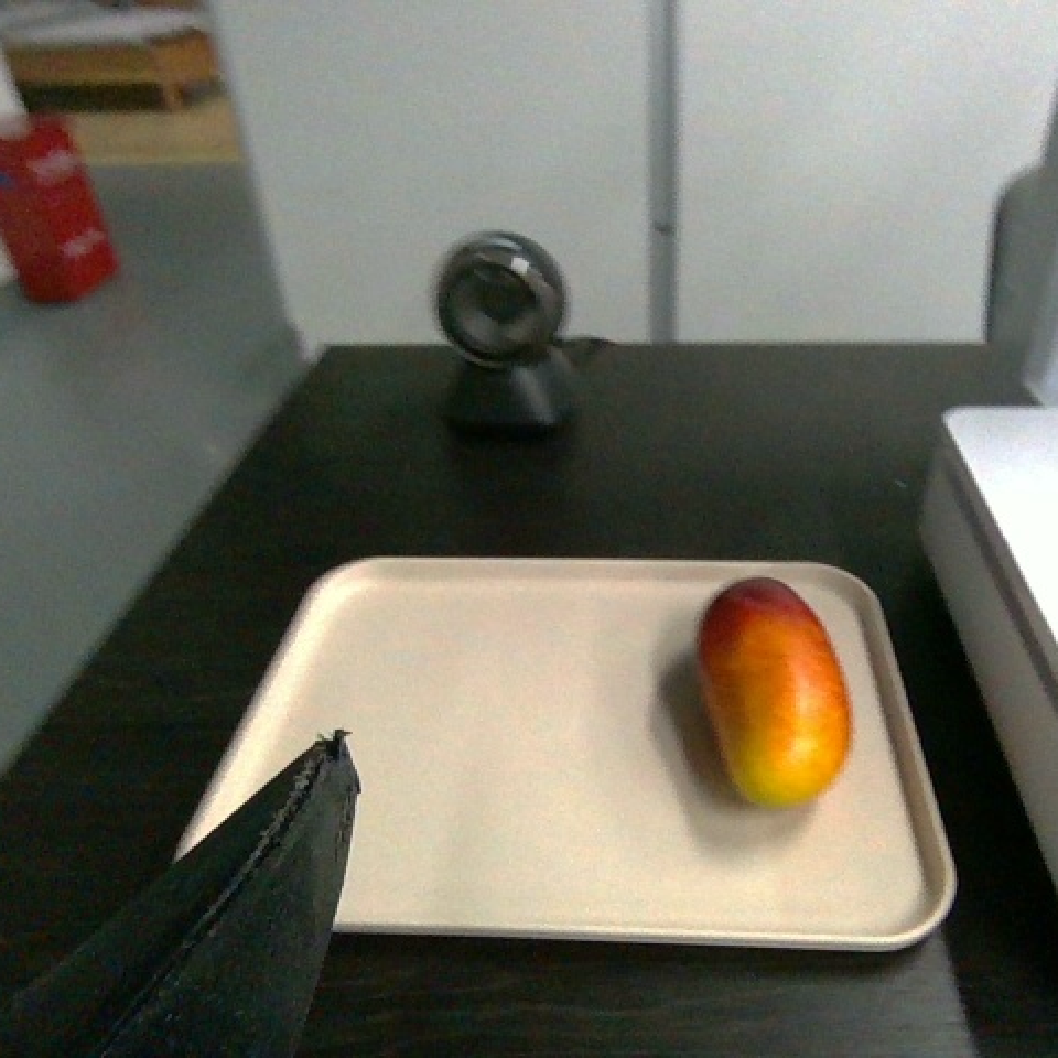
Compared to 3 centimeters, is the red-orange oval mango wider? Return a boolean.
True
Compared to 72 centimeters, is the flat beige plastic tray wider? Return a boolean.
False
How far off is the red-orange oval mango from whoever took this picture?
35.9 centimeters.
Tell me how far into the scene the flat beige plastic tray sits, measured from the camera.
40.3 centimeters.
